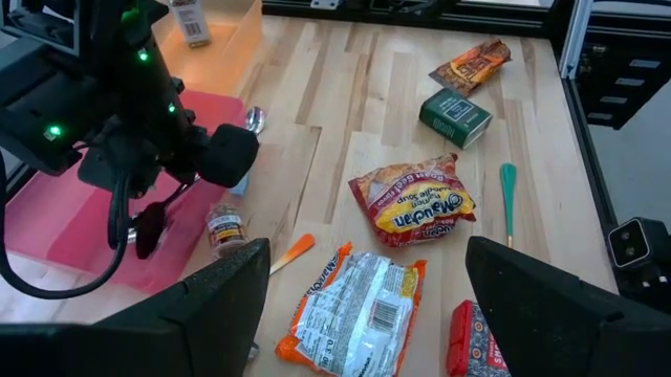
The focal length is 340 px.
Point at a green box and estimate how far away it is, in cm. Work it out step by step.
Position in the image: (455, 114)
Edges: (428, 98), (481, 135)
Size in pixels = sqrt((481 - 428)**2 + (135 - 98)**2) = 65 px
Physical size ~ 8.9 cm
Distance = focal length * physical size / size in pixels = 340 * 8.9 / 65 = 46.6 cm
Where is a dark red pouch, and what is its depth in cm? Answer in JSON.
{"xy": [470, 62], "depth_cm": 54.7}
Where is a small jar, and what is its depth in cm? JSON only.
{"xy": [223, 224], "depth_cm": 36.6}
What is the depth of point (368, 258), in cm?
35.3
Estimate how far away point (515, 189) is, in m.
0.434
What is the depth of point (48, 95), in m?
0.216
